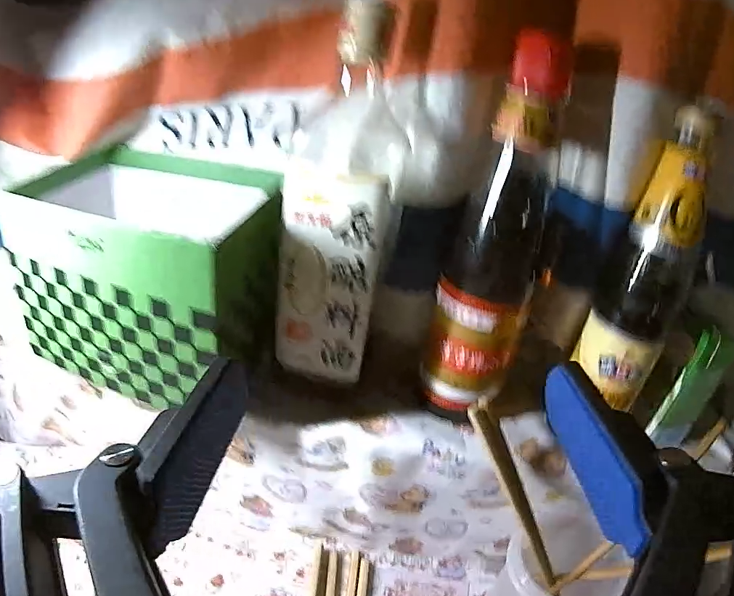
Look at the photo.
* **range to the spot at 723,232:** 25.6 cm.
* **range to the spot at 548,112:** 21.4 cm.
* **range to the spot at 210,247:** 20.8 cm.
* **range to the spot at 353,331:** 28.5 cm.
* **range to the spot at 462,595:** 32.0 cm.
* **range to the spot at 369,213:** 24.5 cm.
